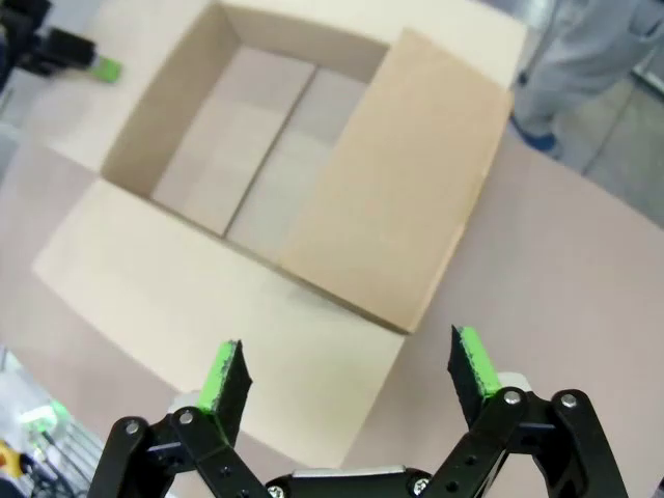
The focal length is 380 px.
How far away does the bare box at (240, 144) sit from the point where this was shot? Tell me briefly.
43.2 cm from the camera.

Where along the depth axis is the point at (336, 246), counting from the camera? Tell me briefly.
27.3 cm.

The point at (445, 415) is how far from the camera? Answer in a sentence.
It's roughly 37.4 cm from the lens.

From where the camera stands, is the point at (497, 349) or the point at (210, 323) closer? Tell me briefly.
The point at (210, 323).

As seen in the photo, which lies farther from the camera: the point at (624, 131) or the point at (169, 109)? Tell me briefly.
The point at (624, 131).

Distance between the bare box at (240, 144) and the point at (445, 415) please
Tell me briefly.
Somewhere around 39.1 cm.

What distance is the point at (422, 80) from the camera at? Answer in a sentence.
That's 28.4 cm.

